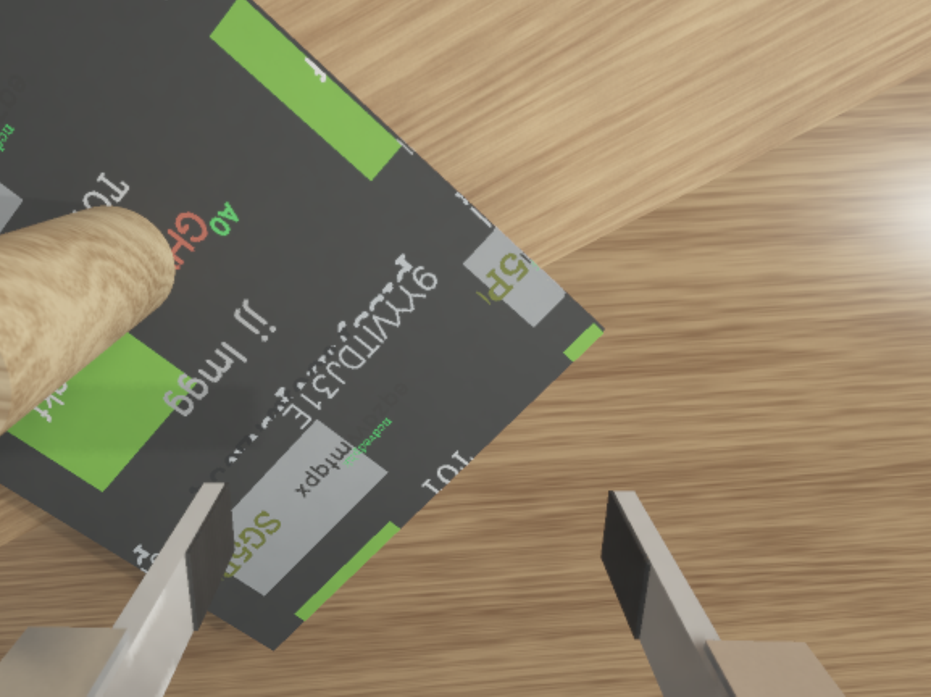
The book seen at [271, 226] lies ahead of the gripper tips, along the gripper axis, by 45 mm.
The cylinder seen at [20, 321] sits 83 mm from the gripper's fingertips.
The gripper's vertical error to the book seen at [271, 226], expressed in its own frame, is 56 mm up.
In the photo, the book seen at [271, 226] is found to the left of the gripper.
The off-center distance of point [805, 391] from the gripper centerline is 124 mm right.
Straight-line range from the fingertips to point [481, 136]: 100 mm.
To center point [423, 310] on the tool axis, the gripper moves 1 mm right and 33 mm up.
